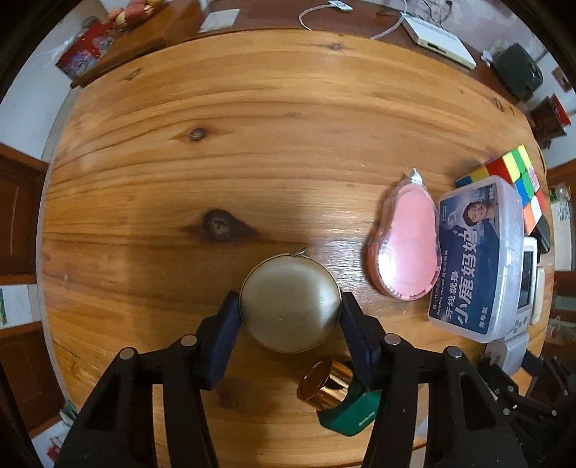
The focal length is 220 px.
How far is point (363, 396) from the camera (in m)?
0.080
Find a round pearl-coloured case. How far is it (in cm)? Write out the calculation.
Position in the image: (290, 311)
Endpoints: (253, 268), (327, 338)
Size in pixels = √((327 − 253)² + (338 − 268)²) = 102 px
Actual size ≈ 5.0 cm
Depth = focal length × actual size / size in pixels = 220 × 5.0 / 102 = 10.8 cm
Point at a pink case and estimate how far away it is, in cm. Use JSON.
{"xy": [405, 252], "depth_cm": 9.8}
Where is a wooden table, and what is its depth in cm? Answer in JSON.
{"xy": [252, 144], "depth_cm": 11.7}
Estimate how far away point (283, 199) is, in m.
0.115
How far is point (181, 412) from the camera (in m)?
0.041
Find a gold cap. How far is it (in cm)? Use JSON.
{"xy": [338, 400], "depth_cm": 8.4}
